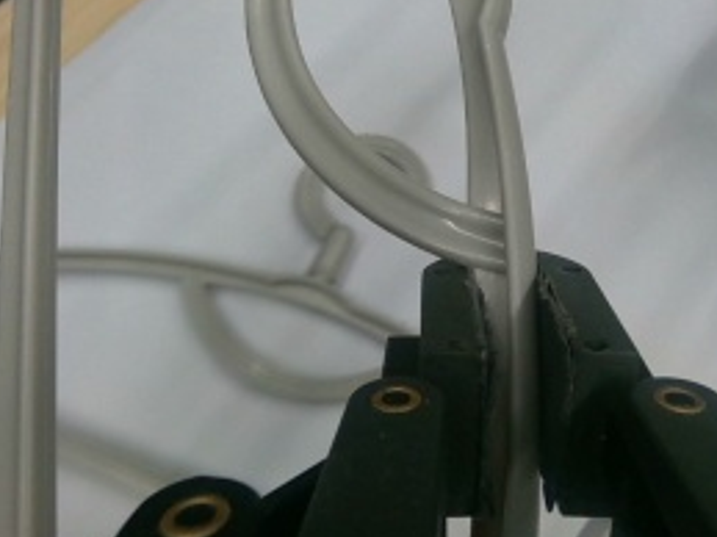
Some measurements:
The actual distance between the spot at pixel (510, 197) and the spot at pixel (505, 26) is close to 4.0 centimeters.
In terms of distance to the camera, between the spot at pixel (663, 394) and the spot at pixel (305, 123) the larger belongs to the spot at pixel (305, 123).
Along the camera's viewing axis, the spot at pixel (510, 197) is 9.9 centimeters out.
